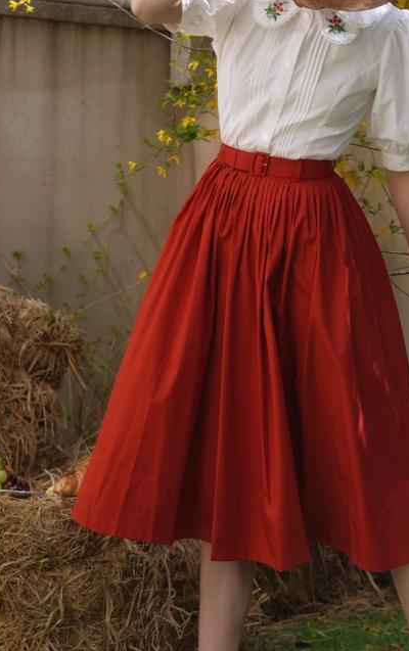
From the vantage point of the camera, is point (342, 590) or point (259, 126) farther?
point (342, 590)

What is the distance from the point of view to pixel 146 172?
527 cm

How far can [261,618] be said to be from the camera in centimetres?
416

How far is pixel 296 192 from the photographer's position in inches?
116

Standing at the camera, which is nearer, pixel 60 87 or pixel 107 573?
pixel 107 573

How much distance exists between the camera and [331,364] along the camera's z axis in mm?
2891

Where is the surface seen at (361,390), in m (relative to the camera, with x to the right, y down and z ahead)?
(0.32, 0.14, 2.91)

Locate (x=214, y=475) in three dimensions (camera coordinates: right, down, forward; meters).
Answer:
(0.02, 0.31, 2.95)

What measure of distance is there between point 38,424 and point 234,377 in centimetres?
141

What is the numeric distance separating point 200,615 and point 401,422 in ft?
1.99

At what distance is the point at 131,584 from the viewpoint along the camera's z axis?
3.41 m

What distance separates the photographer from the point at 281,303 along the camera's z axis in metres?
2.93

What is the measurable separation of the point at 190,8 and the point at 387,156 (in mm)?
550

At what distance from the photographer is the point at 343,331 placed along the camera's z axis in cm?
288

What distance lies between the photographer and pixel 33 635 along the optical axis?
3.30 meters

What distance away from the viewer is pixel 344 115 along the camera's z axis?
298 cm

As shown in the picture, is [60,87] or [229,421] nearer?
[229,421]

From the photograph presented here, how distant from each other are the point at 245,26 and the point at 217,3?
8 cm

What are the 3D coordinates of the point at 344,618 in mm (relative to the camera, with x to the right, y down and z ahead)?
(448, 940, 4539)

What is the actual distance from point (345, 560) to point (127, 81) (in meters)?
1.91

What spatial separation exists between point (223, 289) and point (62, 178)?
2.26m
